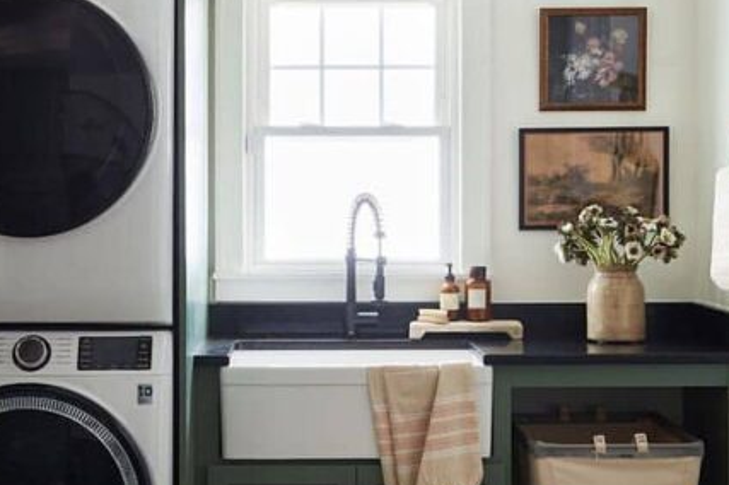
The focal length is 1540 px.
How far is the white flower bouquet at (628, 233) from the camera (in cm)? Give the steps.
Endpoints: (558, 232), (683, 245)
Real size ≈ 38.3 cm
Size in pixels = √((683 − 558)² + (245 − 232)²) = 126 px
Distance from the camera = focal length × real size / size in pixels = 1540 × 38.3 / 126 = 468.1 cm
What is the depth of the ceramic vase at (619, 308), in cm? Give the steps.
Endpoints: (615, 269), (615, 346)
Real size ≈ 23.1 cm
Size in pixels = 346 − 269 = 77 px
Distance from the camera = focal length × real size / size in pixels = 1540 × 23.1 / 77 = 462.0 cm
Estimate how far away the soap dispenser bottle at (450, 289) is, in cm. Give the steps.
Endpoints: (450, 265), (450, 321)
Real size ≈ 17.5 cm
Size in pixels = 321 − 265 = 56 px
Distance from the camera = focal length × real size / size in pixels = 1540 × 17.5 / 56 = 481.2 cm
